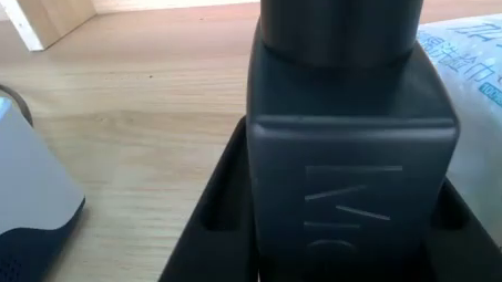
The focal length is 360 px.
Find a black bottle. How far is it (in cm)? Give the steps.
Position in the image: (354, 123)
Endpoints: (247, 105), (451, 105)
Size in the image = 451 − 247 = 204 px
Actual size ≈ 3.5 cm
Depth = focal length × actual size / size in the image = 360 × 3.5 / 204 = 6.2 cm
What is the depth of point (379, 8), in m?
0.062
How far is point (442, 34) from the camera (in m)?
0.148
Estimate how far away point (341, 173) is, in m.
0.063
